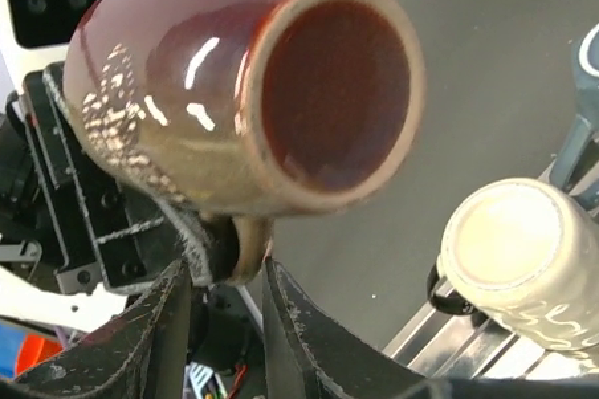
can u tell if the cream mug at (x=537, y=264) is left or right of gripper Right.
Along the viewing direction, how far away is the cream mug at (x=537, y=264)? ~28.2 centimetres.
